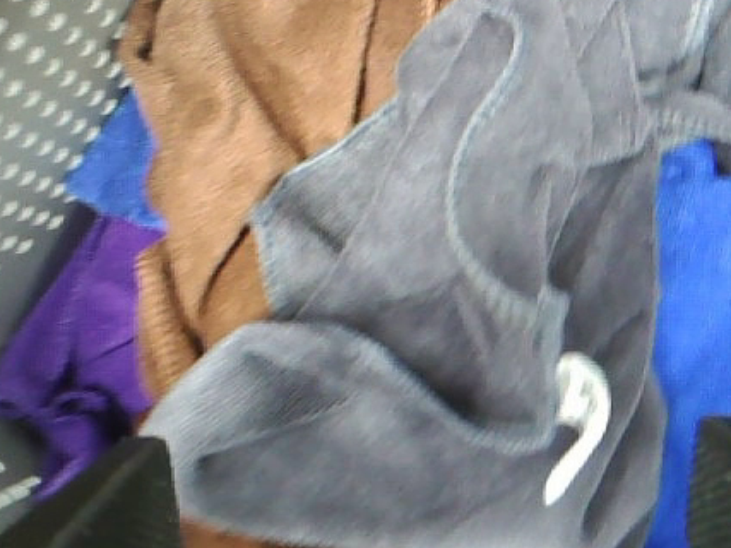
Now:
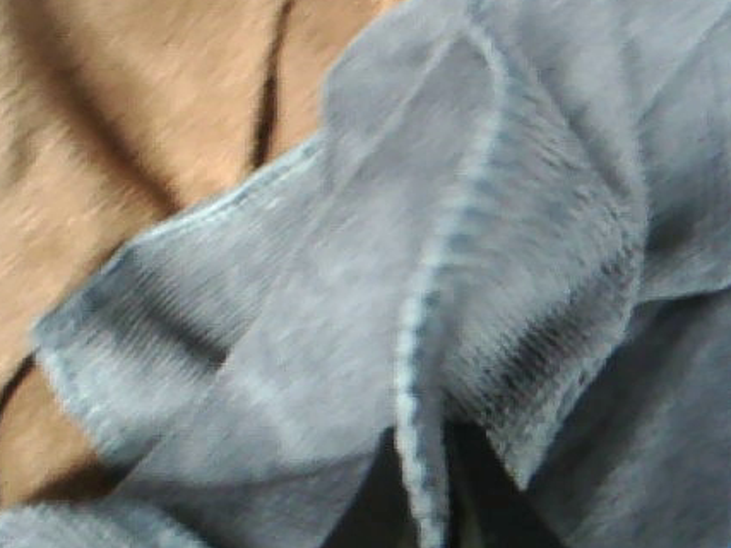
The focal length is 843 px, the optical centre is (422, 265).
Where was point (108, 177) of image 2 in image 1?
[274, 132]
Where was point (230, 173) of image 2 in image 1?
[340, 129]
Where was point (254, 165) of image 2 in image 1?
[354, 122]
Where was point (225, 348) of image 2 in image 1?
[341, 241]
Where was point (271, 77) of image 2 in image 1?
[364, 67]
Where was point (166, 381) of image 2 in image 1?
[313, 257]
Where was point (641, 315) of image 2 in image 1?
[592, 178]
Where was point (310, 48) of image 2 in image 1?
[386, 47]
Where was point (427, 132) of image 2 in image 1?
[464, 80]
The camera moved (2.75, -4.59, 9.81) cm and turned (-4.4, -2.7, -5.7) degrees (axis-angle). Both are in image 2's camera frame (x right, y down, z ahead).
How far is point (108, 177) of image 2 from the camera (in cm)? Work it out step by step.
Same point in image 1: (274, 132)
Lens distortion: small
Corrected for the turn = (274, 132) rotated by (4.4, 2.7, 5.7) degrees = (330, 54)
Disparity in x = 330 - 108 = 222 px
Pixels from centre = 330 - 422 = -92 px
Depth = (focal length × move right - pixels from centre × move ahead) / disparity = (843 × 2.75 - (-92) × 9.81) / 222 = (2318.25 - (-902.52)) / 222 = 3220.77 / 222 = 14.5 cm
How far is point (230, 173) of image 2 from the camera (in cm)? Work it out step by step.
Same point in image 1: (340, 129)
Lens distortion: small
Corrected for the turn = (340, 129) rotated by (4.4, 2.7, 5.7) degrees = (396, 57)
Disparity in x = 396 - 230 = 166 px
Pixels from centre = 396 - 422 = -26 px
Depth = (focal length × move right - pixels from centre × move ahead) / disparity = (843 × 2.75 - (-26) × 9.81) / 166 = (2318.25 - (-255.06)) / 166 = 2573.31 / 166 = 15.5 cm
